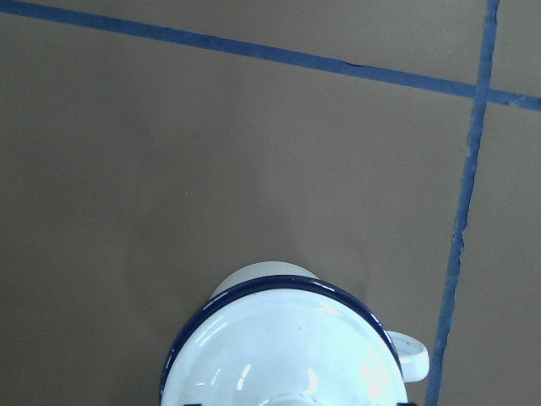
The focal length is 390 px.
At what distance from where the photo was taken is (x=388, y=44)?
0.928 feet

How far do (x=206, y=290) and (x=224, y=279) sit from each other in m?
0.01

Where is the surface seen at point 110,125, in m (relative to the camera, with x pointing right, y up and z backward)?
(-0.111, 0.055, -0.273)

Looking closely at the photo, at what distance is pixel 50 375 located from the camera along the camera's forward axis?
0.889 feet

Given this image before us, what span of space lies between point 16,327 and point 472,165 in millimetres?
343

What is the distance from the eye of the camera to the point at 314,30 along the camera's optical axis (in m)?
0.28

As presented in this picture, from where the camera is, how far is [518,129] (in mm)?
288

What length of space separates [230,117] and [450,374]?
24.4 cm

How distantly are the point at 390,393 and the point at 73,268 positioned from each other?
0.22 metres

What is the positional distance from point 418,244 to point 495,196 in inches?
2.66

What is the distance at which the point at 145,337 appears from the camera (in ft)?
0.90

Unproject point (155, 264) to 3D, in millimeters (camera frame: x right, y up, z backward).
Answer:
(-81, -42, -274)

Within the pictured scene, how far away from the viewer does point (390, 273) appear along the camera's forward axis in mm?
283

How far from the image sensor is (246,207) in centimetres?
27.8

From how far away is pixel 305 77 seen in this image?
0.918ft

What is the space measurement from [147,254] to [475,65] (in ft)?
0.89

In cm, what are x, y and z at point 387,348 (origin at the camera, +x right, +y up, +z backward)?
(5.2, -6.4, -17.5)

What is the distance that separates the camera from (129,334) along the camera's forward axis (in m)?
0.27
